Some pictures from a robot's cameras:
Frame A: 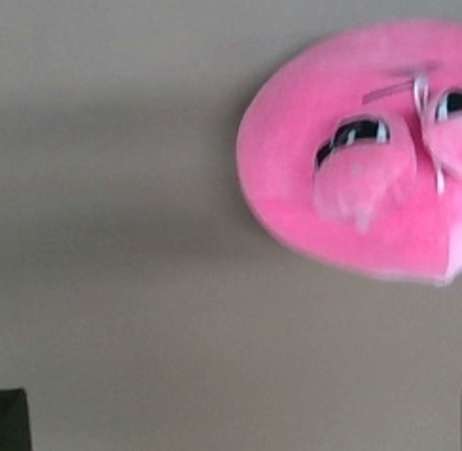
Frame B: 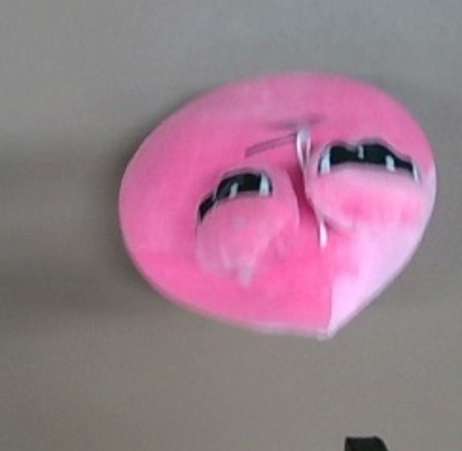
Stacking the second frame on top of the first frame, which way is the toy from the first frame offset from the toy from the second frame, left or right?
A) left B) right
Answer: B)
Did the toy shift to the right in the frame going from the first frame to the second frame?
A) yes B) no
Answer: B)
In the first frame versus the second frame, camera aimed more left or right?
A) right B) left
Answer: B)
